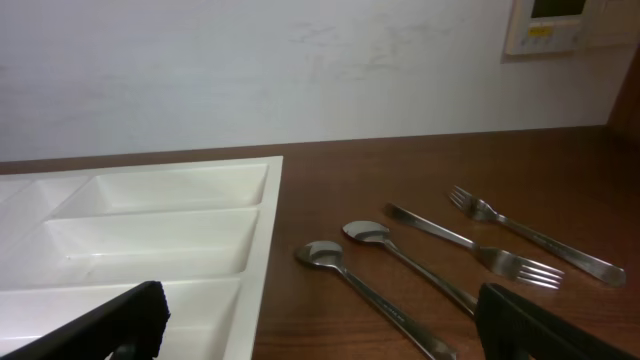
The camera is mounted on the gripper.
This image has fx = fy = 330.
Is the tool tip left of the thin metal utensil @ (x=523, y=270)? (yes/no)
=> yes
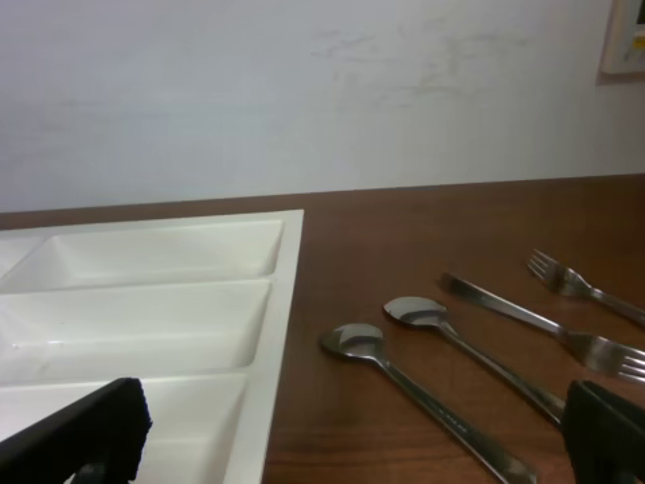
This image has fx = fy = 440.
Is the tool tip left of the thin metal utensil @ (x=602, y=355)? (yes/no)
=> yes
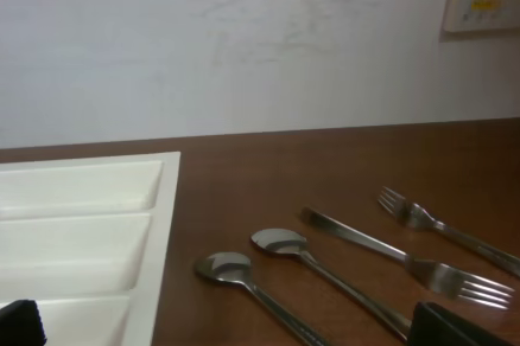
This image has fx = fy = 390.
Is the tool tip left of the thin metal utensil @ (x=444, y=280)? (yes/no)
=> yes
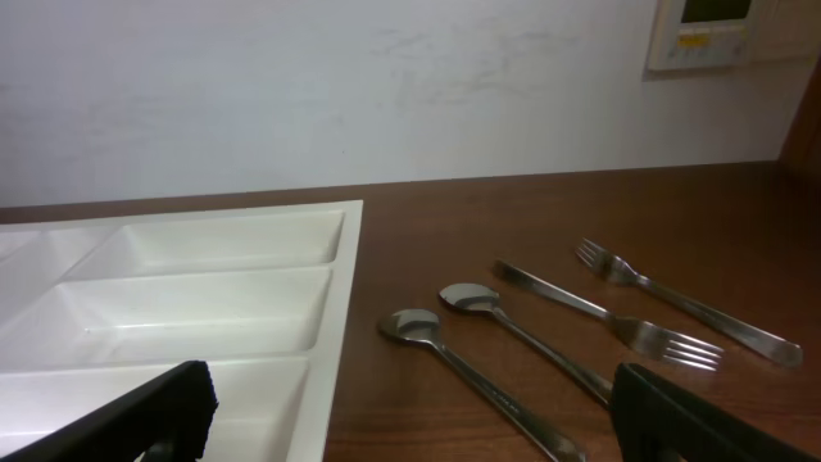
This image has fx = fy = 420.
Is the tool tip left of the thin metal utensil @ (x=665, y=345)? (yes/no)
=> yes
